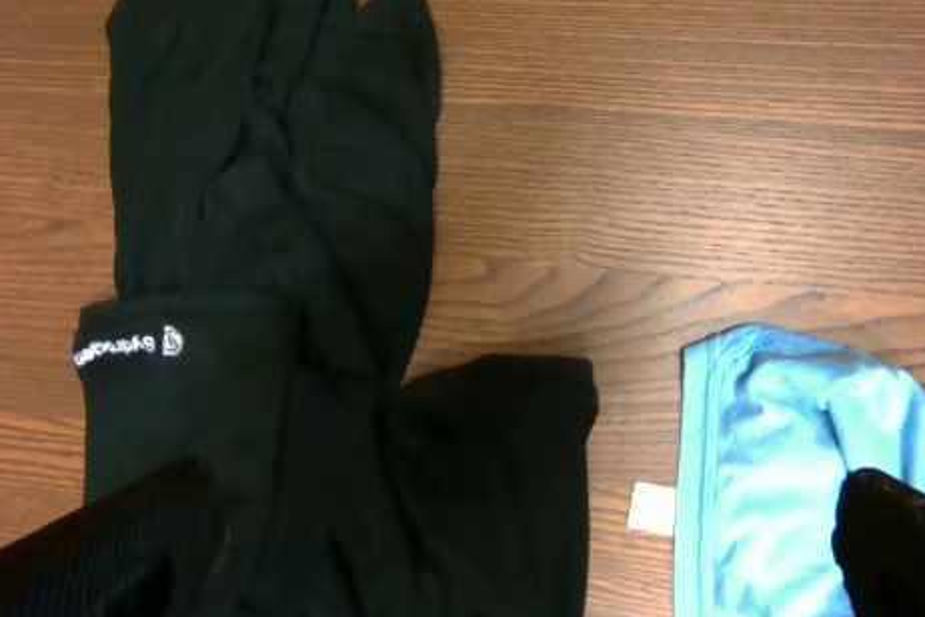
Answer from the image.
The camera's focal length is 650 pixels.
Q1. Need the left-right offset of the black garment near (271,201) wrt the fingertips.
A1. left: 14.1 cm

Q2. Measured only along the gripper's pointing direction, how far away from the fingertips is the black garment near (271,201)?
A2. about 26.1 cm

